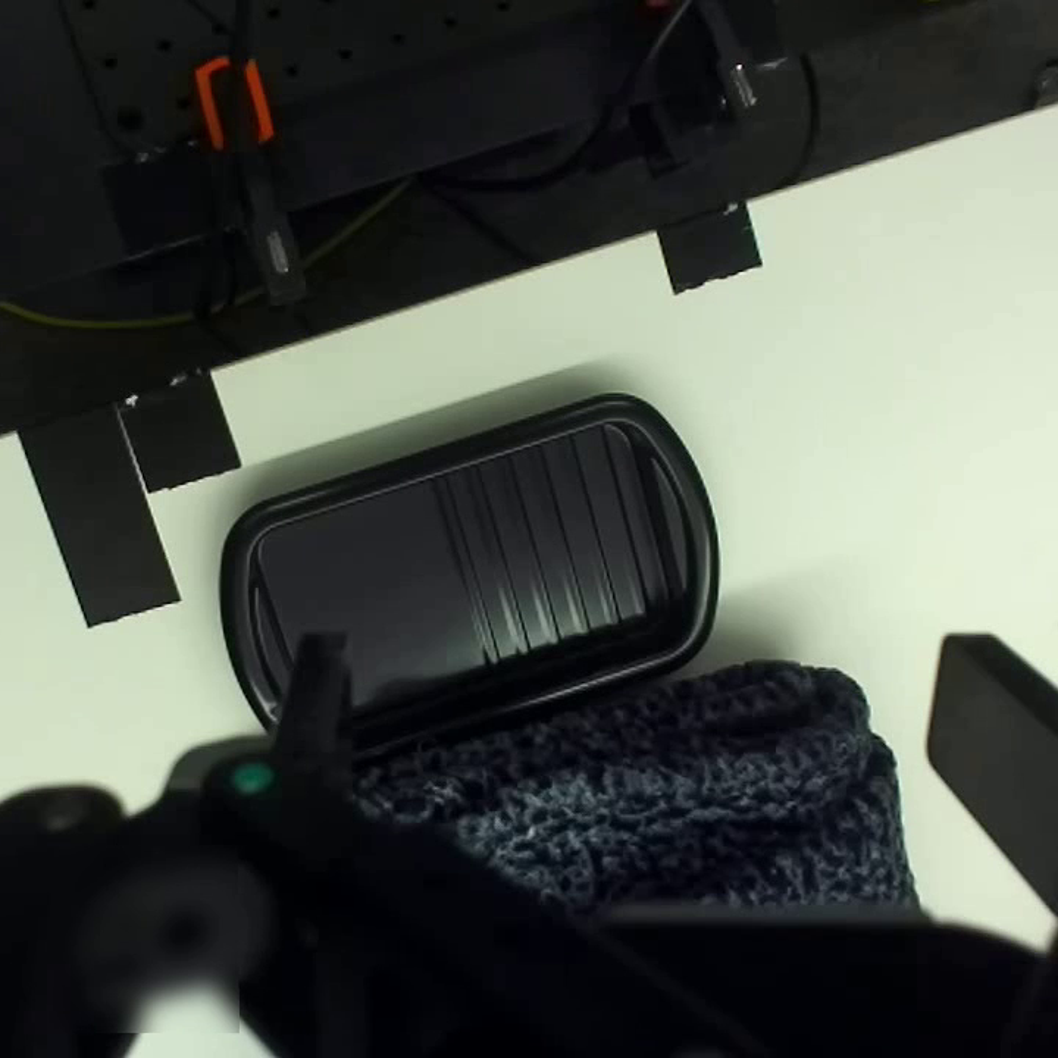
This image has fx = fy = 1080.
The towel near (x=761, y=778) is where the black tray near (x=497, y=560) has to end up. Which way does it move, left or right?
Right.
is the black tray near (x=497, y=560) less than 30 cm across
Yes.
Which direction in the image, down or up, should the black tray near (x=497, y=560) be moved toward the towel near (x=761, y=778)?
Down.
